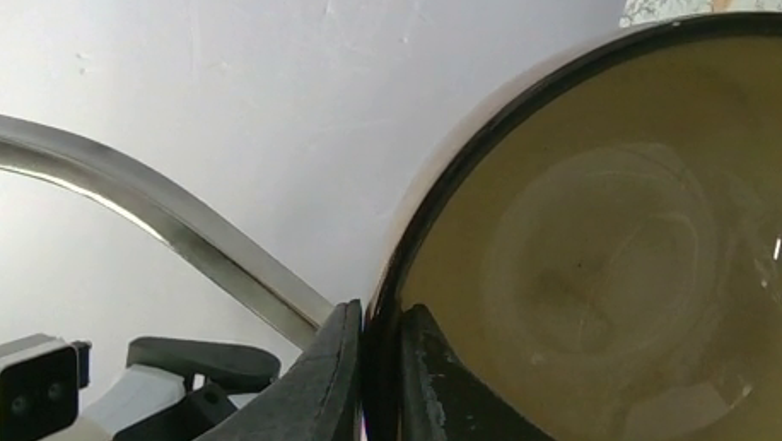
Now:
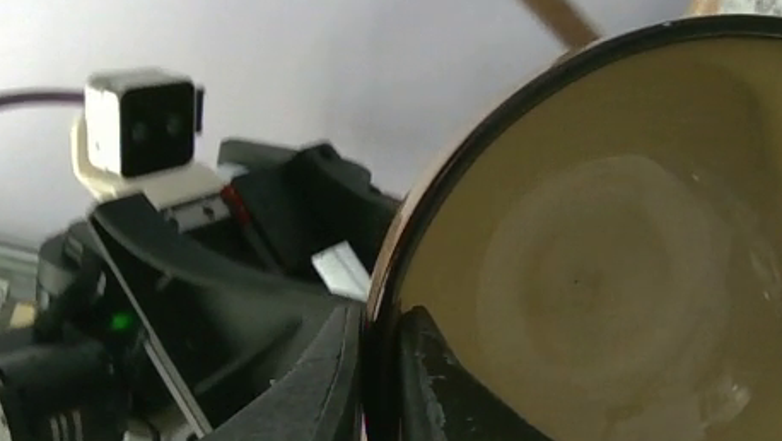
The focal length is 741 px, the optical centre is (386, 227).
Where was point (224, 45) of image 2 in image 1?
[130, 241]
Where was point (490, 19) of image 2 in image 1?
[383, 209]
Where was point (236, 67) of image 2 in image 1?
[142, 261]
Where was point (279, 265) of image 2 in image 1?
out of view
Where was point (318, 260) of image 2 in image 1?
out of view
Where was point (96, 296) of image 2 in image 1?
out of view
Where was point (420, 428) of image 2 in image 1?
on the gripper
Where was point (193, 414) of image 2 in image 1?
out of view
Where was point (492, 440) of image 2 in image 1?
on the gripper
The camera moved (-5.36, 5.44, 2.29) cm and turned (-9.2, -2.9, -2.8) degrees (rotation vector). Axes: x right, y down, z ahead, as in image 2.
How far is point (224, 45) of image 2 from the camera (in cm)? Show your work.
Match in image 1: (130, 241)
Lens distortion: small
With the camera's turn undone = (130, 241) rotated by (9.2, 2.9, 2.8) degrees = (171, 110)
Parallax in y = 110 − 45 = 65 px
Pixels from centre = 110 − 227 = -117 px
Depth = (focal length × move down − pixels from centre × move ahead) ÷ parallax = (741 × 5.44 − (-117) × 2.29) ÷ 65 = (4031.04 − (-267.93)) ÷ 65 = 4298.97 ÷ 65 = 66.1 cm
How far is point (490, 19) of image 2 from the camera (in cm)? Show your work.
Match in image 1: (383, 209)
Lens distortion: small
With the camera's turn undone = (383, 209) rotated by (9.2, 2.9, 2.8) degrees = (425, 89)
Parallax in y = 89 − 19 = 70 px
Pixels from centre = 89 − 227 = -138 px
Depth = (focal length × move down − pixels from centre × move ahead) ÷ parallax = (741 × 5.44 − (-138) × 2.29) ÷ 70 = (4031.04 − (-316.02)) ÷ 70 = 4347.06 ÷ 70 = 62.1 cm
